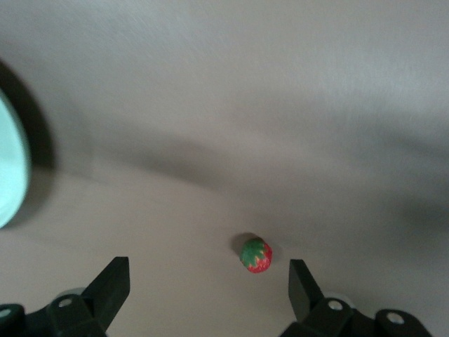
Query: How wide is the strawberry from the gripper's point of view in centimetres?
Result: Around 3.2 centimeters.
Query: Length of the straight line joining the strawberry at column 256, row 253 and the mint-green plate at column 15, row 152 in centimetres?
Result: Around 24.7 centimeters.
